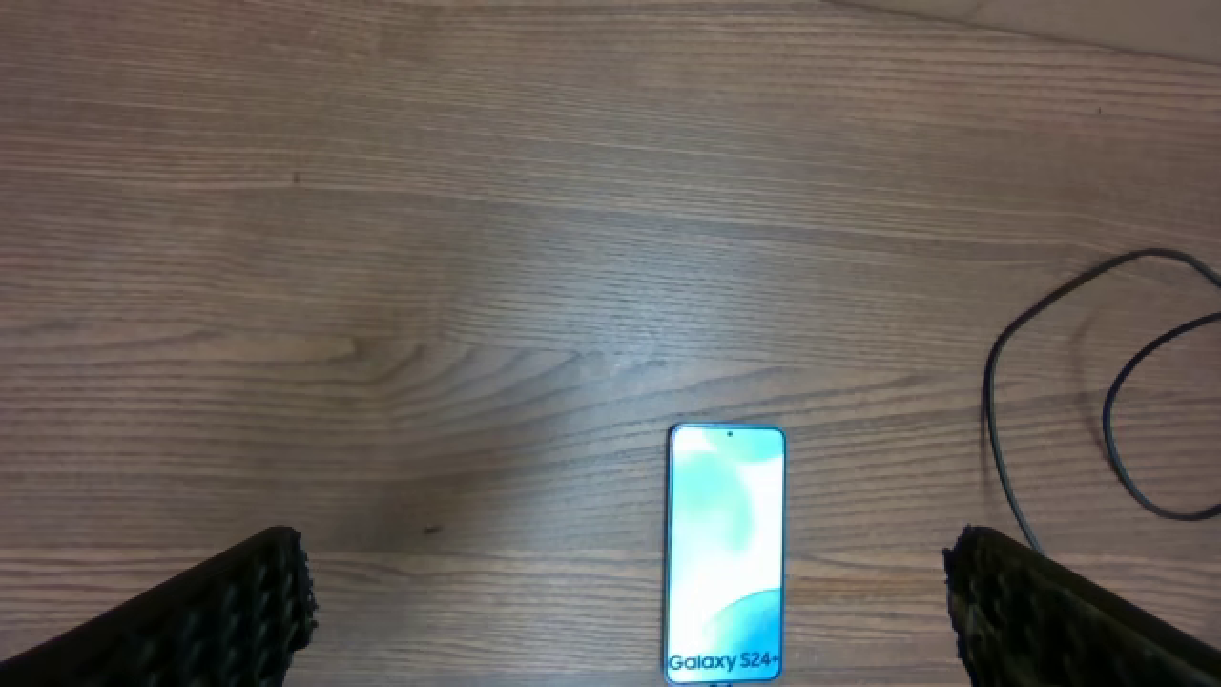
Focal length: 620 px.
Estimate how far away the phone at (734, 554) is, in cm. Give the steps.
Actual size ≈ 7.4 cm
Edge pixels: (666, 553), (782, 556)
Apparent size = √((782 - 666)² + (556 - 553)²) = 116 px
Distance from the camera = focal length × actual size / apparent size = 620 × 7.4 / 116 = 39.6 cm
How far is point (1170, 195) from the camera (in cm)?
46.2
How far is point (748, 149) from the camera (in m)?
0.408
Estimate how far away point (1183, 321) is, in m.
0.458
